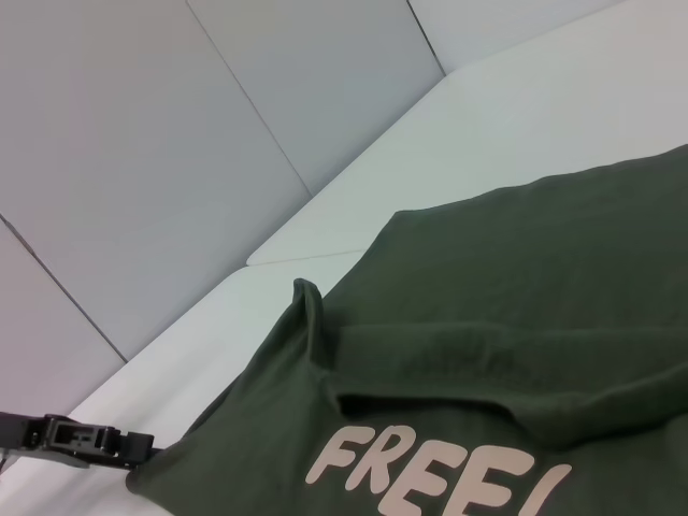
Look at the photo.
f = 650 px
- In three-dimensional space, how far apart are the surface at <665, 156> and the surface at <171, 344>?
- Roughly 58.8 cm
- Distance of the surface at <60, 260> from the lens?
- Roughly 81.5 cm
- is the surface at <528, 31> behind the surface at <388, 326> depth-wise
- Yes
- dist the surface at <563, 297> to the surface at <388, 326>?
- Roughly 14.2 cm
- What's the depth of the surface at <68, 356> in this frame?
- Roughly 81.5 cm
